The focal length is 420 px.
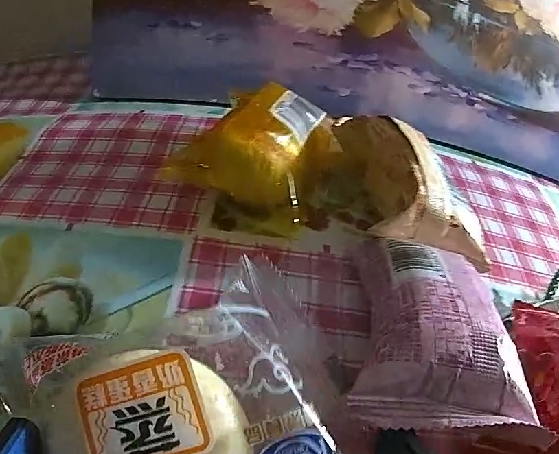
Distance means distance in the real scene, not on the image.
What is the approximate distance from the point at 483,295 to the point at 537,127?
0.236 m

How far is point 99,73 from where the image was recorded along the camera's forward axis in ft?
0.959

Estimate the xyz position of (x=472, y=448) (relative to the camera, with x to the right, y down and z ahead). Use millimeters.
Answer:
(74, 75, 126)

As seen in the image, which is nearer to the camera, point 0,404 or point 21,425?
point 21,425

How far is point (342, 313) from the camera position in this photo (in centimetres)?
17.4

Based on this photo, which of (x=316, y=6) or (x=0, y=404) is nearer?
(x=0, y=404)

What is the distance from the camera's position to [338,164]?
23.5 cm

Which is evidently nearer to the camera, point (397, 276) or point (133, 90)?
point (397, 276)

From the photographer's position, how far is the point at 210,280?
0.583ft

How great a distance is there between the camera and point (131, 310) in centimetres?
16.0

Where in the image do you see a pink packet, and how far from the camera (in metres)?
[440, 350], 0.115 metres

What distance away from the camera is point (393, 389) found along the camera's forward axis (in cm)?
10.9

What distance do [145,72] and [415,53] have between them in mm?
198

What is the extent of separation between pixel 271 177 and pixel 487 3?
234 millimetres

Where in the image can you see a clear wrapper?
[152, 446]

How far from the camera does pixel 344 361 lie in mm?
156

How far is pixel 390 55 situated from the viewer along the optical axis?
0.931 ft

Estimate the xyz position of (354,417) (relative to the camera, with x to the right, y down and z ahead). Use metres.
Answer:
(0.022, 0.052, 0.107)

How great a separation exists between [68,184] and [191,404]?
17.3 centimetres
